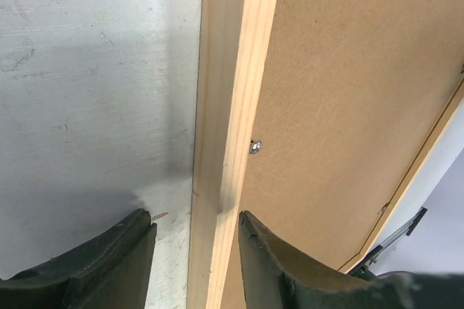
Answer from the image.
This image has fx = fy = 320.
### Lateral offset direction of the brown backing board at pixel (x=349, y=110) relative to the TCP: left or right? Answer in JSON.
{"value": "right"}

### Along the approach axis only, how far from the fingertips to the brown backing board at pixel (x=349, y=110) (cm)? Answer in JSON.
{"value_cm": 9.1}

